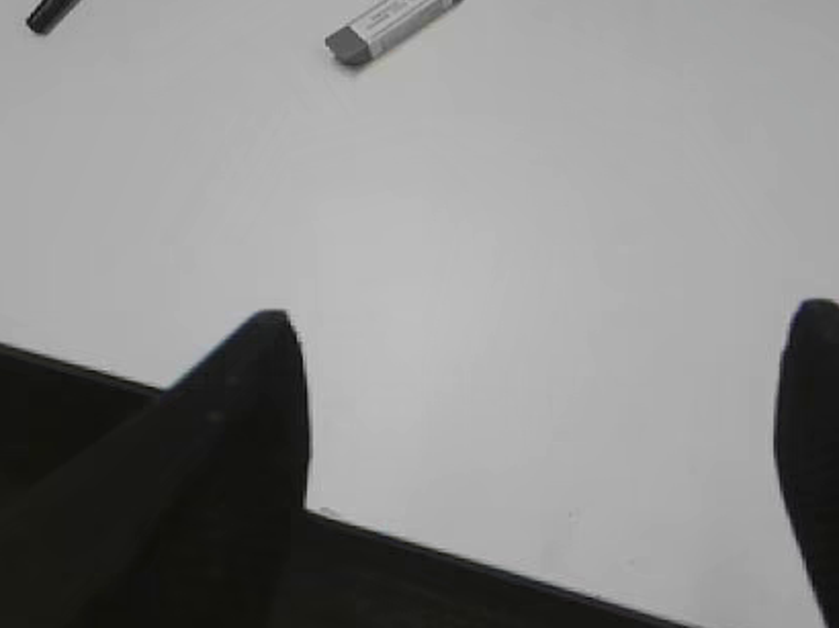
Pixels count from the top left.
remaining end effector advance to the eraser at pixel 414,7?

31.1 centimetres

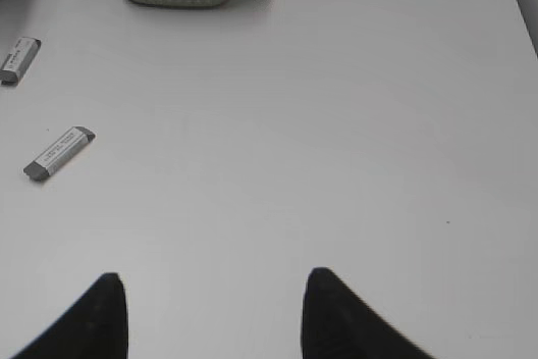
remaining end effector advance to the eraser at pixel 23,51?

38.9 centimetres

